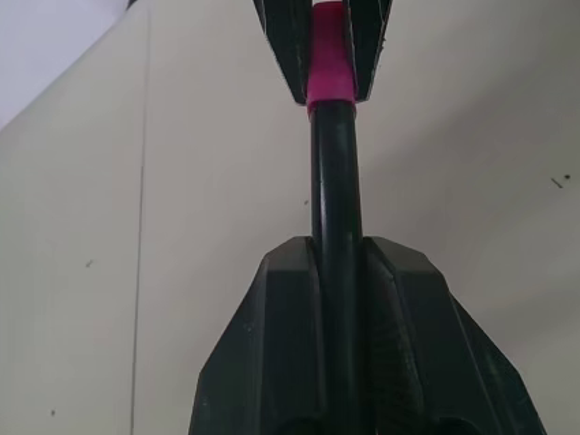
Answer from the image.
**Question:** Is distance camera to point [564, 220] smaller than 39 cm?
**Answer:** yes

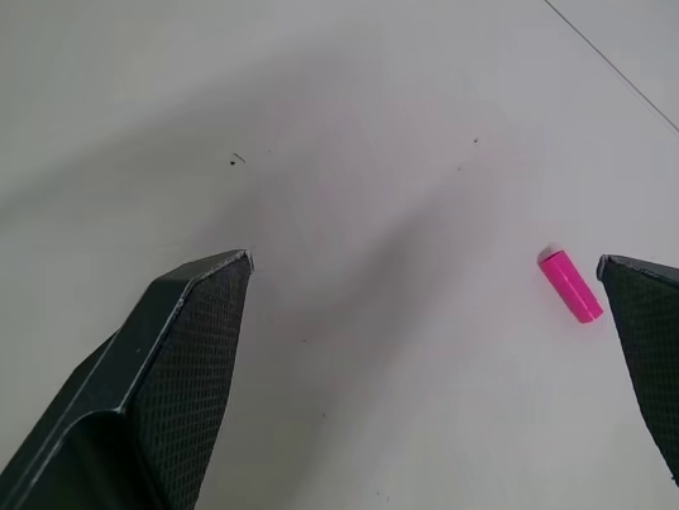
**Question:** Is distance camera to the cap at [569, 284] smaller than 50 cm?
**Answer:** yes

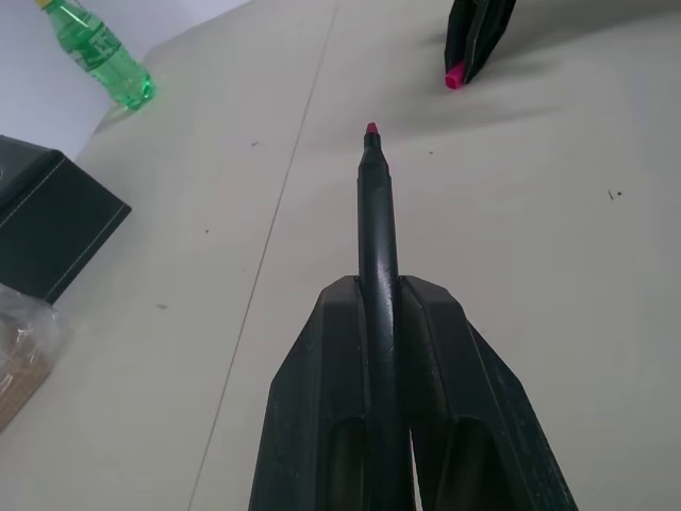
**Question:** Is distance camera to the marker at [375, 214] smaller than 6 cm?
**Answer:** no

